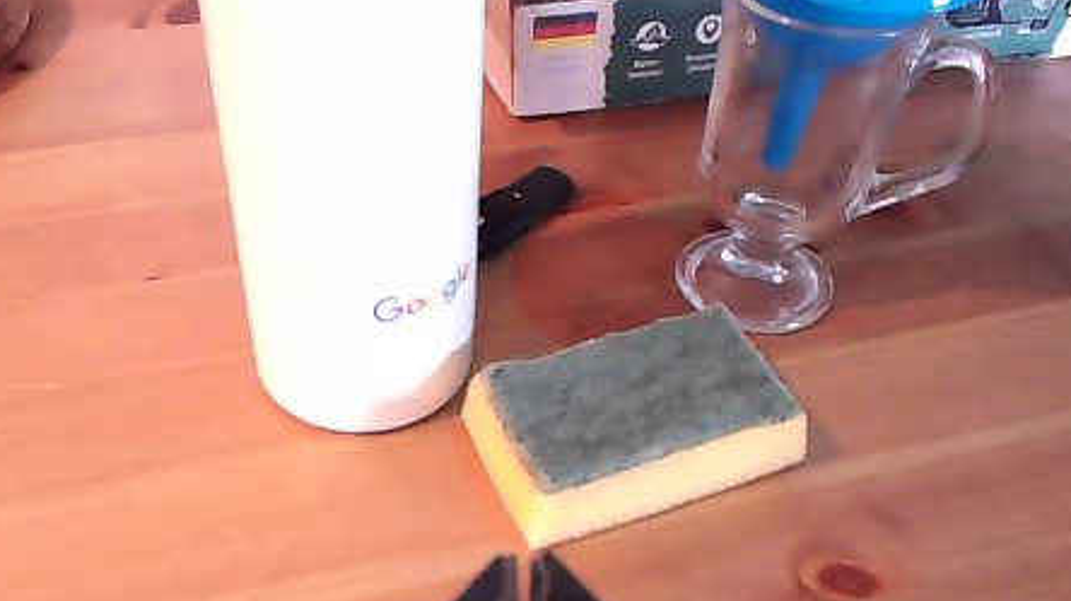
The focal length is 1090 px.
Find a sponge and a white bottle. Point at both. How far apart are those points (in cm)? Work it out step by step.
Sponge: pixel (635, 421), depth ≈ 29.7 cm
White bottle: pixel (338, 76), depth ≈ 24.7 cm
Offset across the image ≈ 11.0 cm
Depth offset = 29.7 − 24.7 = 5.0 cm
Straight-line distance = √(offset across the image² + depth offset²) = √(11.0² + 5.0²) = 12.1 cm
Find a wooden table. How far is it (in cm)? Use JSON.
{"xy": [63, 483], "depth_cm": 31.4}
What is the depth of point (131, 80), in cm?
47.0
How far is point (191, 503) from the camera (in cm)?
30.8
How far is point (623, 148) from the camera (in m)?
0.436
